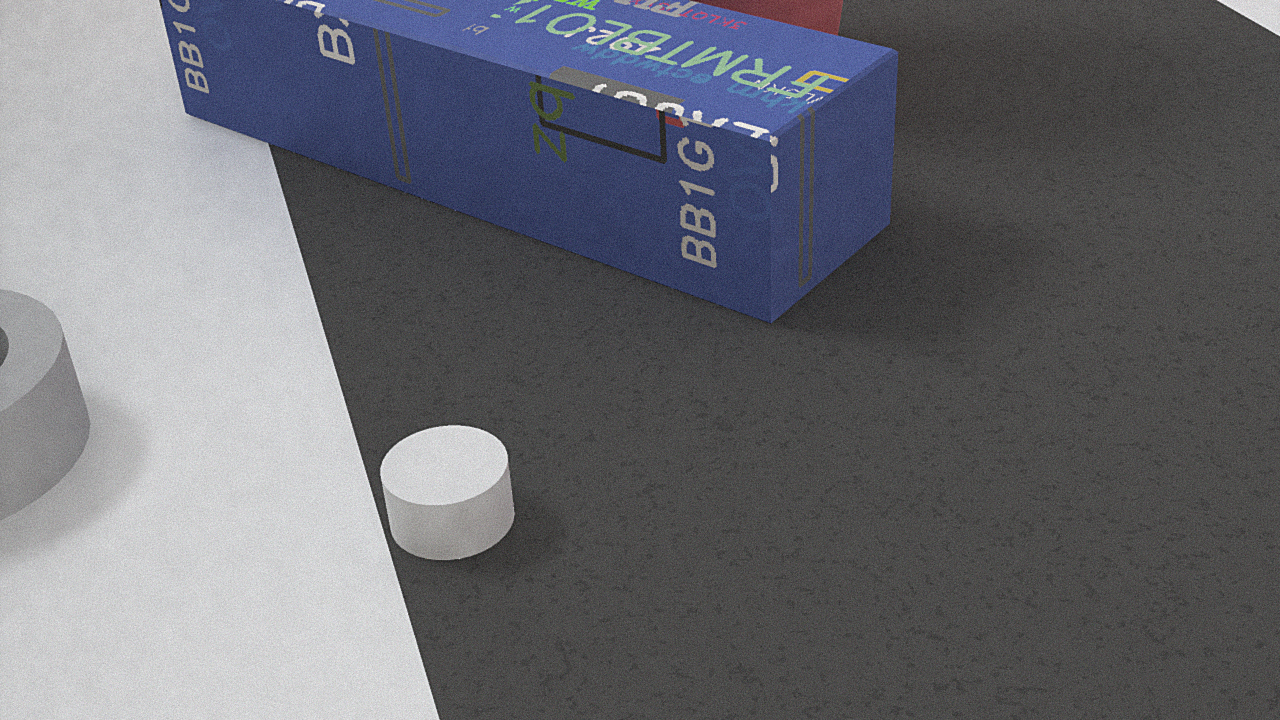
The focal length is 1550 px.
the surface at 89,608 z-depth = 23.8 cm
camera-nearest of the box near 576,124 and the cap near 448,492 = The cap
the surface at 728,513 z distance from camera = 24.9 cm
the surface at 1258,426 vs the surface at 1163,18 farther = The surface at 1163,18
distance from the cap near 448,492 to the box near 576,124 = 9.0 cm
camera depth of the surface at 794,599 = 23.2 cm
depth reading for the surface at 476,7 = 32.6 cm
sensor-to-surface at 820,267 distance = 30.1 cm
